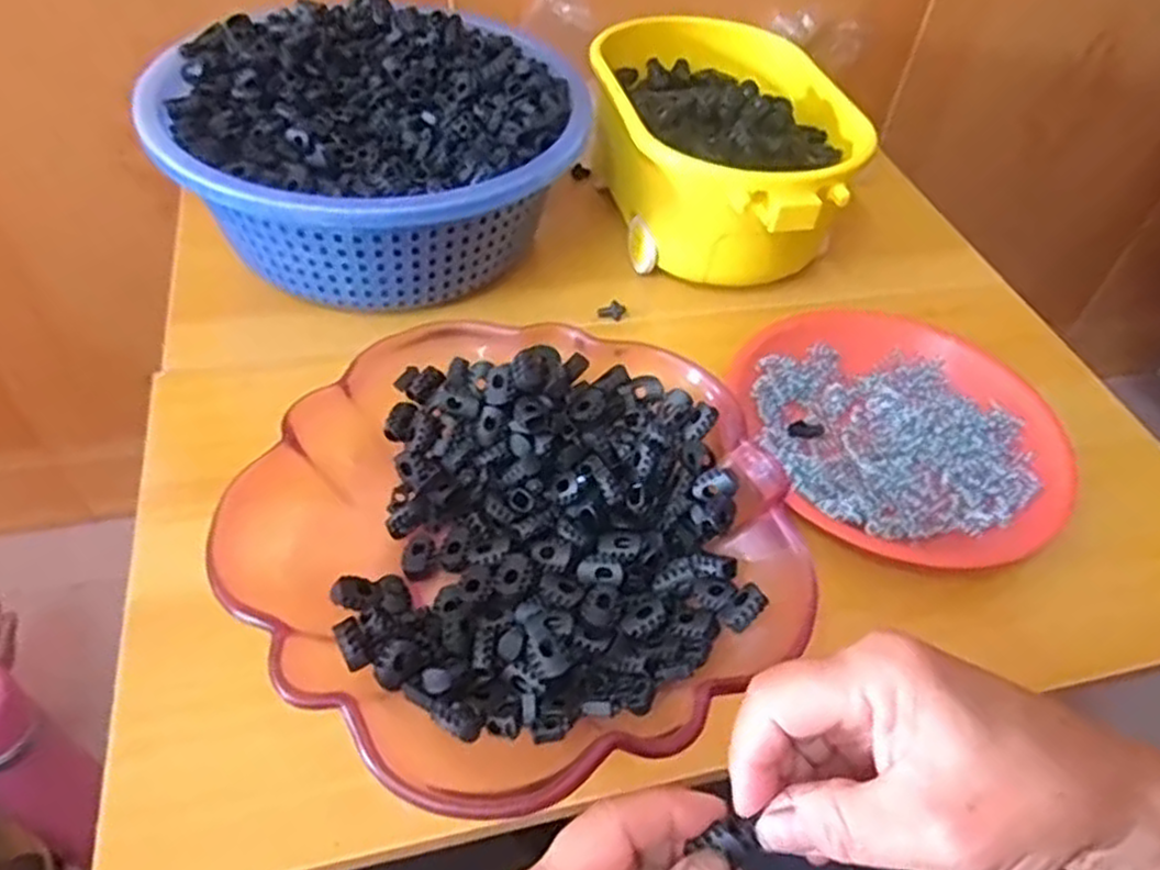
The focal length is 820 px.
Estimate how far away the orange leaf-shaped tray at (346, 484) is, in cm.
39.1
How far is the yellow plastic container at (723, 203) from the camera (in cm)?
60.5
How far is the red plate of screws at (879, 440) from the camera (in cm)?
48.7
